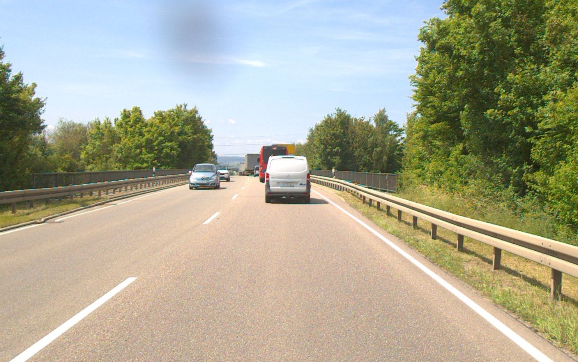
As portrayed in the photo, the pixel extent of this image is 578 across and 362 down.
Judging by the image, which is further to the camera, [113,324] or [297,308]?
[297,308]

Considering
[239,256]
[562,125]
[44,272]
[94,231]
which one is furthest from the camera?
[94,231]

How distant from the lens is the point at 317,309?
675 centimetres

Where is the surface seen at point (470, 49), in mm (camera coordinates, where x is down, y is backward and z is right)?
(-3326, -16467, 4804)

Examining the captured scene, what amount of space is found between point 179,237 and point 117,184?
701 inches

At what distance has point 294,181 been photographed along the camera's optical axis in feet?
81.4

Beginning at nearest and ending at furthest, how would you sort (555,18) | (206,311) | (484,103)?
(206,311)
(555,18)
(484,103)

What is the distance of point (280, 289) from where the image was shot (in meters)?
7.86

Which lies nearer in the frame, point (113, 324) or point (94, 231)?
point (113, 324)

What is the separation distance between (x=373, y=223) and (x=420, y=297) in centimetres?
941

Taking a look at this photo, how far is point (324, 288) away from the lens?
26.1ft

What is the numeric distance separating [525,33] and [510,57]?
2.22ft

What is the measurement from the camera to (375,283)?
831 centimetres

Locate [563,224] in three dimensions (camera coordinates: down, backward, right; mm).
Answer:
(742, -11200, 4943)

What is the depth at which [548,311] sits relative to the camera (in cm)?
629

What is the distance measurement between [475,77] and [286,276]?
11739 mm

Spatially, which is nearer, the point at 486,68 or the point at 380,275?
the point at 380,275

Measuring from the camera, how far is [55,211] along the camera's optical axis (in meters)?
19.5

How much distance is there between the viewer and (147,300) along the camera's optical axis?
7193mm

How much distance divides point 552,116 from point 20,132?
23182 millimetres

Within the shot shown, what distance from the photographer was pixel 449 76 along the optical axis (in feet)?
60.9

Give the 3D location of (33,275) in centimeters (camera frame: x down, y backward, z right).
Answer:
(124, -880, -351)

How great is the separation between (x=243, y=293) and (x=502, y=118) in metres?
12.8
